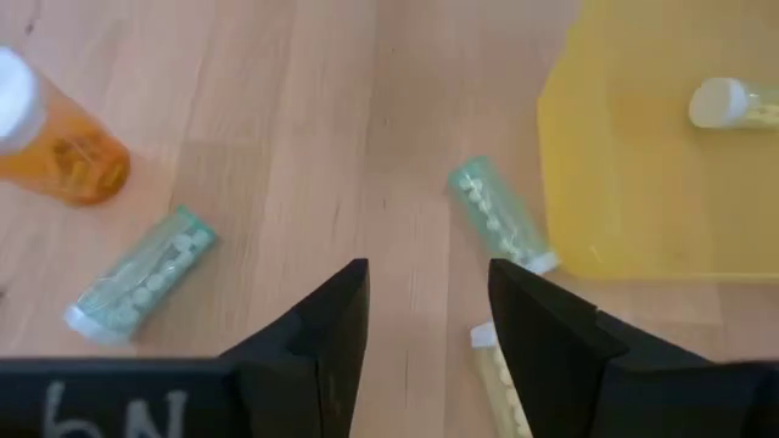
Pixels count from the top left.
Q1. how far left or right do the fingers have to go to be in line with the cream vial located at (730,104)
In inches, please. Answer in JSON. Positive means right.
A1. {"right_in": 6.8}

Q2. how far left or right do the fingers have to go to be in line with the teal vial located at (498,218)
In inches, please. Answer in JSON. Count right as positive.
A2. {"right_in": 1.6}

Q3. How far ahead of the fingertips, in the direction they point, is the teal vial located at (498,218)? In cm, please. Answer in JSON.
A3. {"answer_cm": 8.2}

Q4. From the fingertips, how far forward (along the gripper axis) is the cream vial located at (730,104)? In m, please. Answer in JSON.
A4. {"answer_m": 0.125}

